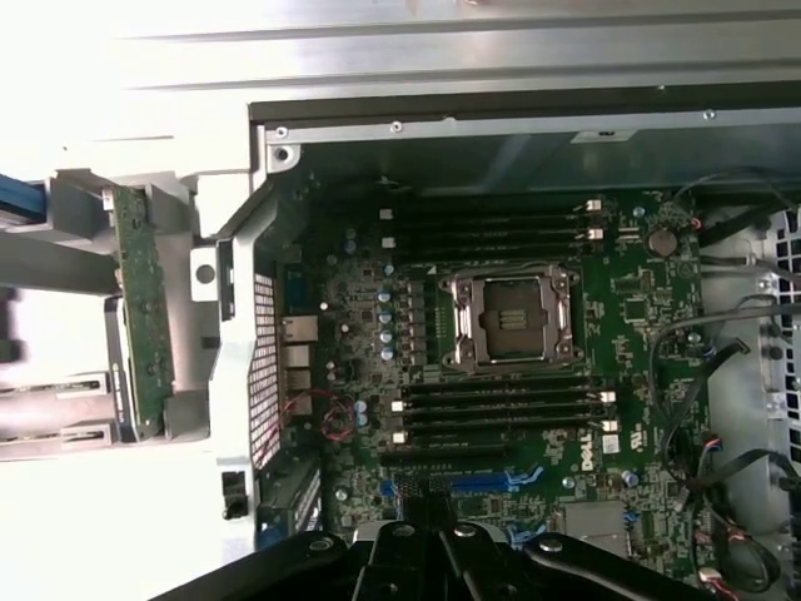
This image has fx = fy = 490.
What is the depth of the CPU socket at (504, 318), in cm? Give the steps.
True size ~ 8.4 cm
Edges: (455, 321), (570, 316)
Size in the image = sqrt((570 - 455)**2 + (321 - 316)**2) = 115 px
Depth = focal length * true size / size in the image = 490 * 8.4 / 115 = 35.8 cm
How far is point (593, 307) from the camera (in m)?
0.361
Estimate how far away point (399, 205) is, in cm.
35.6
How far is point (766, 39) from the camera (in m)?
0.374
